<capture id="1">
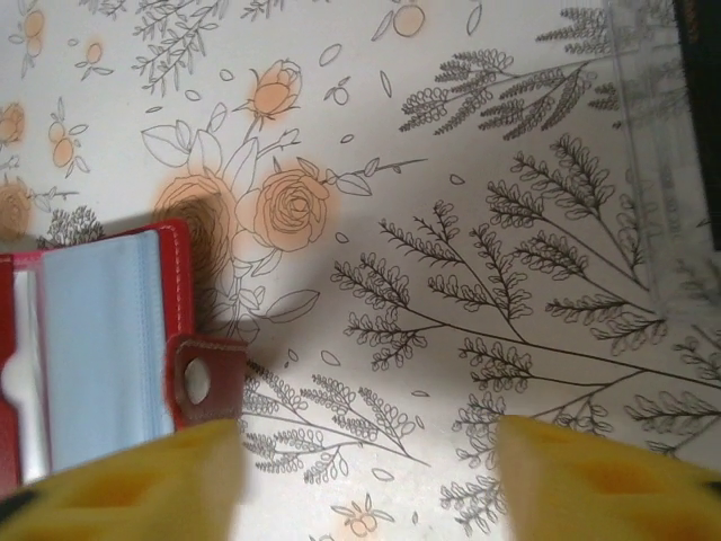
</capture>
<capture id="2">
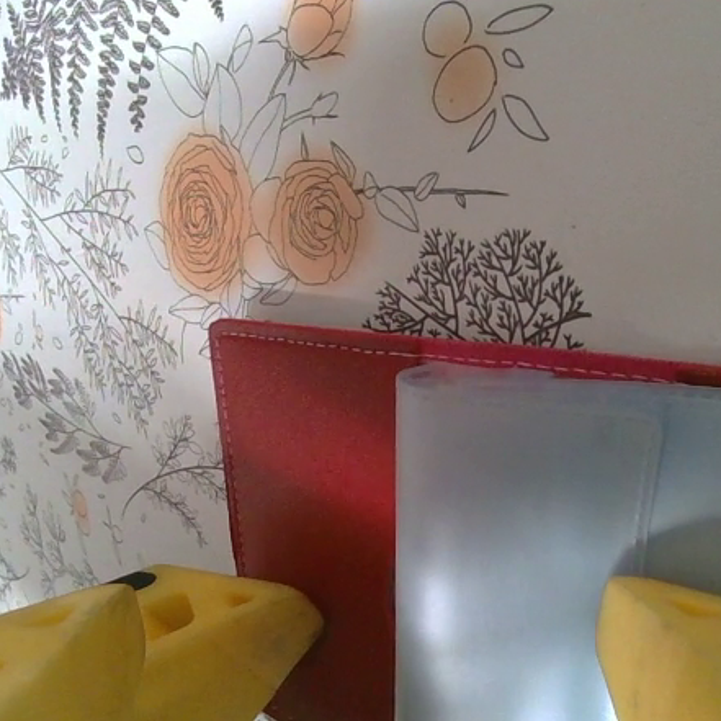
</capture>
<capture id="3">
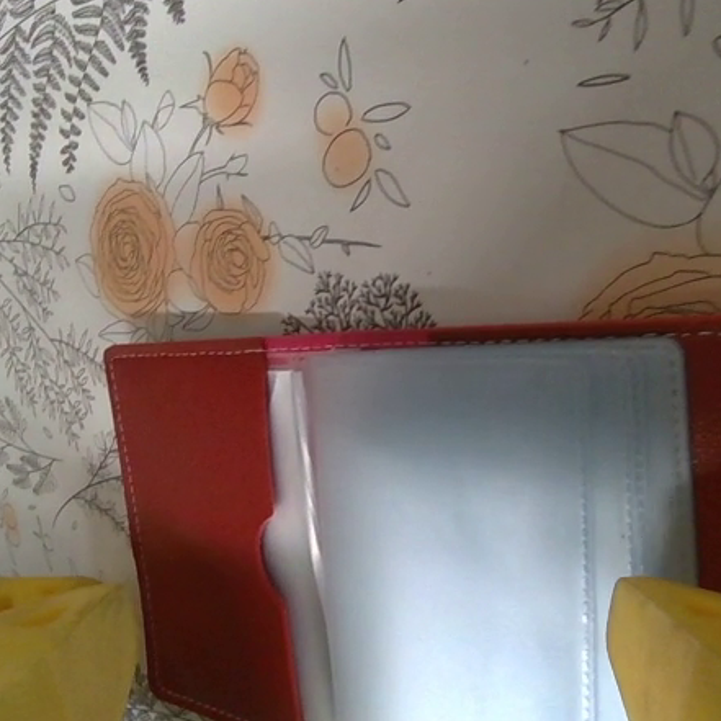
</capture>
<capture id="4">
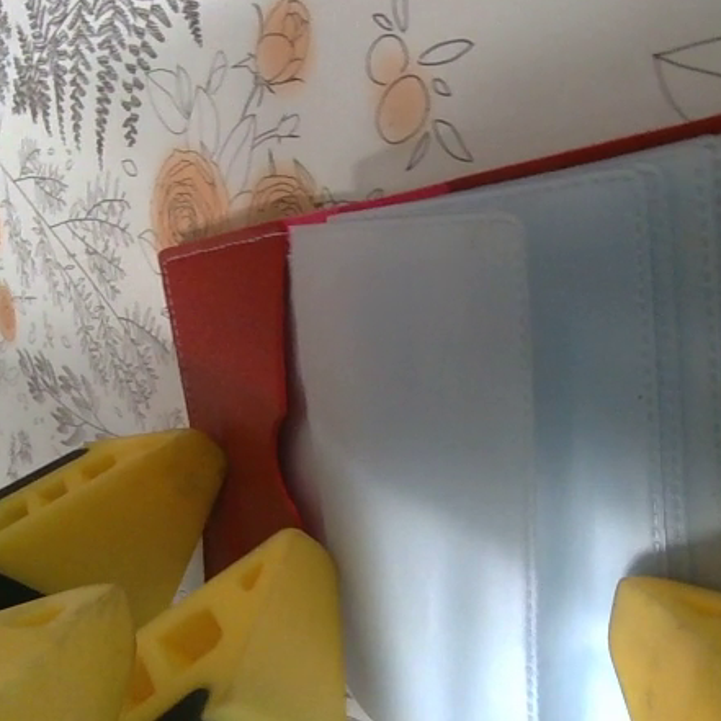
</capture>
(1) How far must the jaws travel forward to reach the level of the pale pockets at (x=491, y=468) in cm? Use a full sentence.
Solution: The remaining forward travel before the fingers are even with the pale pockets at (x=491, y=468) is 1.5 centimeters.
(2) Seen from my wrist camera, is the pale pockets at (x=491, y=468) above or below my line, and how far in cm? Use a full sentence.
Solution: Aligning the fingers with the pale pockets at (x=491, y=468), as seen in the wrist camera, takes a vertical move of 1.4 centimeters up.
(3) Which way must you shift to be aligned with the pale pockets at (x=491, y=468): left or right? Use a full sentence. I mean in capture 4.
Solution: With the gripper as reference, the pale pockets at (x=491, y=468) sit to the right.
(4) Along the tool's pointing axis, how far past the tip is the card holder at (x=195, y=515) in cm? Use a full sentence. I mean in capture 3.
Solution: The gripper's remaining advance to be level with the card holder at (x=195, y=515) is 6.2 centimeters.
